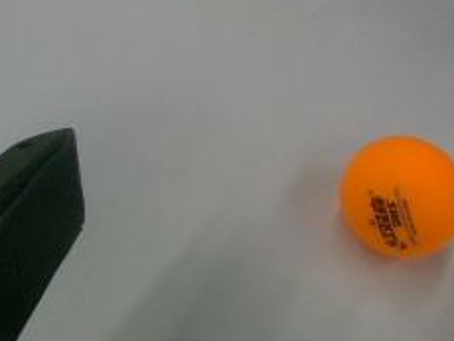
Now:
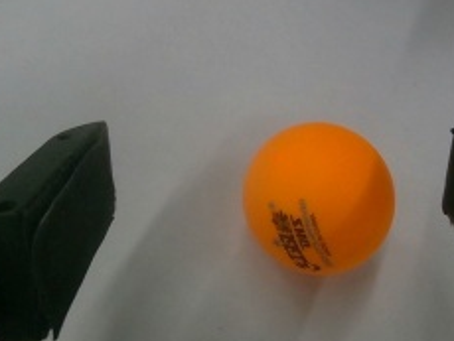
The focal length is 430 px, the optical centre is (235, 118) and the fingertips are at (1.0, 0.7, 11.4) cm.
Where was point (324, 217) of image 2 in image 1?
[413, 204]
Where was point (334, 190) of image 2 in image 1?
[421, 183]
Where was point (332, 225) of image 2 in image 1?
[418, 211]
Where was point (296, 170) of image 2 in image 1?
[391, 166]
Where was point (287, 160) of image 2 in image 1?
[383, 159]
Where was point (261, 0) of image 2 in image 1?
[340, 44]
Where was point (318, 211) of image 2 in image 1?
[409, 198]
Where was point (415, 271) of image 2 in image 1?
out of view
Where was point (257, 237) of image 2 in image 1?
[351, 221]
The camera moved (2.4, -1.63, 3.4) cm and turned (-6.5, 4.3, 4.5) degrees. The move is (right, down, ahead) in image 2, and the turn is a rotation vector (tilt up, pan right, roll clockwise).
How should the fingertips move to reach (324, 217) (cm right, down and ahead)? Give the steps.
In image 1: (413, 204)
Lens distortion: small
Corrected for the turn = (413, 204) rotated by (6.5, -4.3, -4.5) degrees = (378, 140)
Parallax in y = 140 - 217 = -77 px
Pixels from centre = 140 - 118 = 22 px
Depth = (focal length * move down - pixels from centre * move ahead) / parallax = (430 * (-1.63) - 22 * 3.4) / (-77) = (-700.9 - 74.8) / (-77) = -775.7 / (-77) = 10.1 cm
Right of the camera = (x - centre x) * depth / focal length = (324 - 235) * 10.1 / 430 = 2.1 cm
Down from the camera = (y - centre y) * depth / focal length = (217 - 118) * 10.1 / 430 = 2.3 cm
From the fingertips = (right, down, depth) - fingertips = (2.1, 2.3, 10.1) - (1.0, 0.7, 11.4) = (1.1, 1.6, -1.3) cm
Would the fingertips close on that exact spot? maybe
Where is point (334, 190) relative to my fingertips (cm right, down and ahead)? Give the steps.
In image 1: (421, 183)
Lens distortion: small
Corrected for the turn = (421, 183) rotated by (6.5, -4.3, -4.5) degrees = (385, 120)
Parallax in y = 120 - 190 = -70 px
Pixels from centre = 120 - 118 = 2 px
Depth = (focal length * move down - pixels from centre * move ahead) / parallax = (430 * (-1.63) - 2 * 3.4) / (-70) = (-700.9 - 6.8) / (-70) = -707.7 / (-70) = 10.1 cm
Right of the camera = (x - centre x) * depth / focal length = (334 - 235) * 10.1 / 430 = 2.3 cm
Down from the camera = (y - centre y) * depth / focal length = (190 - 118) * 10.1 / 430 = 1.7 cm
From the fingertips = (right, down, depth) - fingertips = (2.3, 1.7, 10.1) - (1.0, 0.7, 11.4) = (1.3, 1.0, -1.3) cm
Would the fingertips close on that exact spot? yes
